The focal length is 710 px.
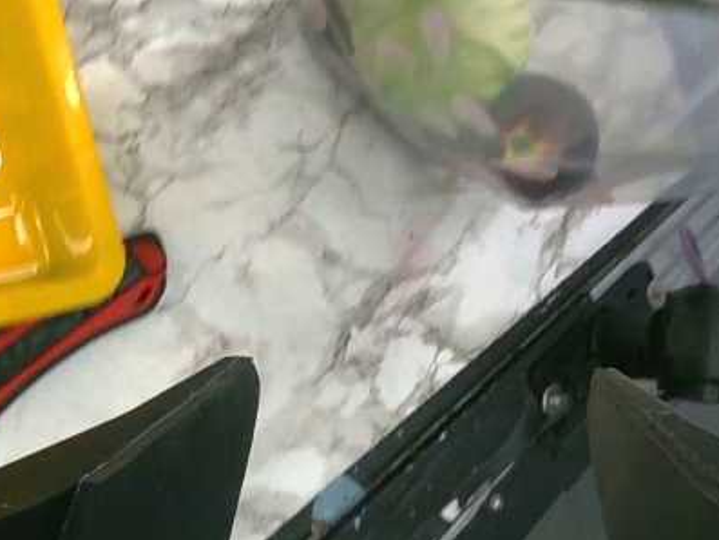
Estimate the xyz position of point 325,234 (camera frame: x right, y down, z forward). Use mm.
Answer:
(-21, -22, 457)

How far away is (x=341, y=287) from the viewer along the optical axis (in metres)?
0.461

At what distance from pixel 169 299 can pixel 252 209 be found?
7.2 cm

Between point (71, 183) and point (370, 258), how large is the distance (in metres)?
0.204

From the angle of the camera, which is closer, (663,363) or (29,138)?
(29,138)

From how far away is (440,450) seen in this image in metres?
0.502

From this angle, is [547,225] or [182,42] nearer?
[182,42]

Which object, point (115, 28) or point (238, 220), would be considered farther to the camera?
point (238, 220)

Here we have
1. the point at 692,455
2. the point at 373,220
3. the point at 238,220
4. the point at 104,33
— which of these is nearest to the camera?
the point at 692,455

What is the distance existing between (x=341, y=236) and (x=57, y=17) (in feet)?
0.678

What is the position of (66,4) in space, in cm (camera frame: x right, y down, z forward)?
(-14.5, -13.2, 37.7)

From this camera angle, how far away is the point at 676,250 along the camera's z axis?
2.285 ft

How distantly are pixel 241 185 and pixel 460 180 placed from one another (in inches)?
6.98

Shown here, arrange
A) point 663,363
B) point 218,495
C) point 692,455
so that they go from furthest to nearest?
point 663,363 > point 218,495 > point 692,455

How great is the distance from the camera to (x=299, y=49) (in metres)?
0.454

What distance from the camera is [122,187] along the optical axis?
386 mm

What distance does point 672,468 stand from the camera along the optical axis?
8.9 centimetres

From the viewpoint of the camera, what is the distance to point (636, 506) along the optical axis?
4.16 inches

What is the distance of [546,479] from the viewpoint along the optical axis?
561 mm

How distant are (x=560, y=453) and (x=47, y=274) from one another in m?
0.412

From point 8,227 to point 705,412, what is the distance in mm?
661

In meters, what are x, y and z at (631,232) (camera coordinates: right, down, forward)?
(0.260, -0.036, 0.656)

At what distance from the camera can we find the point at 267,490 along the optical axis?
1.383 feet
